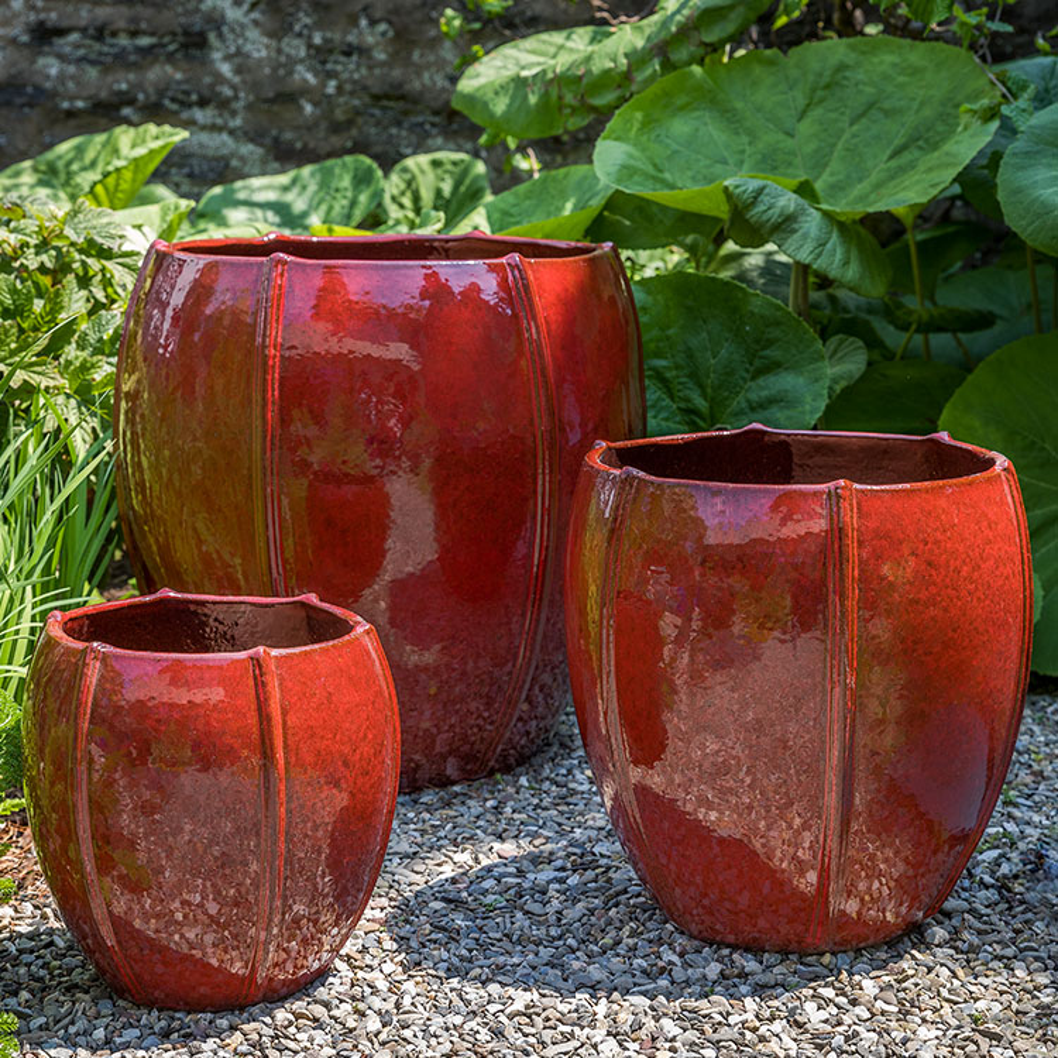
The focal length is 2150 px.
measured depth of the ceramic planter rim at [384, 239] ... 2.36 metres
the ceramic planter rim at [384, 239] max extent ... 0.49 metres
